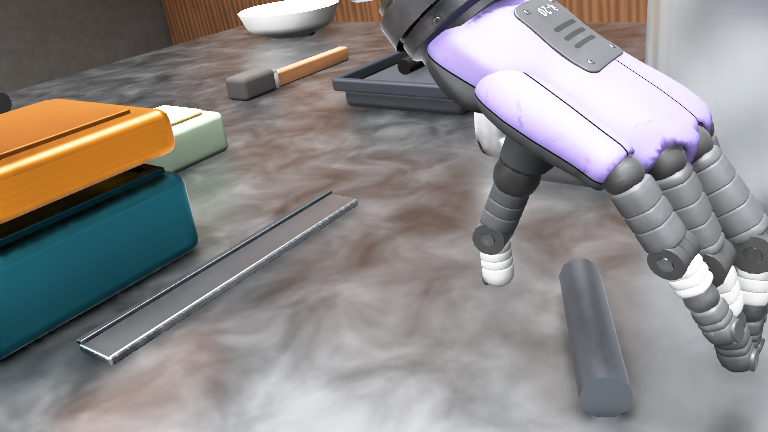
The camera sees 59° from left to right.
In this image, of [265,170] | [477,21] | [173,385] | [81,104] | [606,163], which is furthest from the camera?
[265,170]

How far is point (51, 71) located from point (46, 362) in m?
3.62

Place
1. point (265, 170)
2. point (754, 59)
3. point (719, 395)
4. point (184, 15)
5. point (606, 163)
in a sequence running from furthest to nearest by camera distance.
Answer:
1. point (184, 15)
2. point (265, 170)
3. point (754, 59)
4. point (719, 395)
5. point (606, 163)

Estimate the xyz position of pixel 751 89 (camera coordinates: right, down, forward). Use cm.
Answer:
(20.8, -7.2, 38.7)

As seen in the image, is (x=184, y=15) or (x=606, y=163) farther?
(x=184, y=15)

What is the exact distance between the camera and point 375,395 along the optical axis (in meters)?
0.32

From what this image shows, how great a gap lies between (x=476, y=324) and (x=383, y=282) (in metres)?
0.07

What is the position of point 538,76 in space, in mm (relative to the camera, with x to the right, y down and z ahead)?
(57, -51, 253)

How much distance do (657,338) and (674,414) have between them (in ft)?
0.18

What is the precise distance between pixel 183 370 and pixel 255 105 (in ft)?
1.70

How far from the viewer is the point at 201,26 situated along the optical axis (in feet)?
12.80

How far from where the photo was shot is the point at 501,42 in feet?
0.84

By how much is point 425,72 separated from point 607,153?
56.2 cm

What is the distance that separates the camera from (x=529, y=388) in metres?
0.31

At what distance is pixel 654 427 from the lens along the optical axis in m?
0.28

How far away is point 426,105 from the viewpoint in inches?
27.77

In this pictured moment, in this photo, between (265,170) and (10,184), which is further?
(265,170)

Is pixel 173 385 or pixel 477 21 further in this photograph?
pixel 173 385

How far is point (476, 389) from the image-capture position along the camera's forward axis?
316mm

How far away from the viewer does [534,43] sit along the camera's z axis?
0.26m

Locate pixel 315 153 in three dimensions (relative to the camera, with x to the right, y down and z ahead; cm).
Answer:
(-6.4, -5.8, 64.0)

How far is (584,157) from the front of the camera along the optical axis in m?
0.24

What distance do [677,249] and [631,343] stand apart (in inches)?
4.36
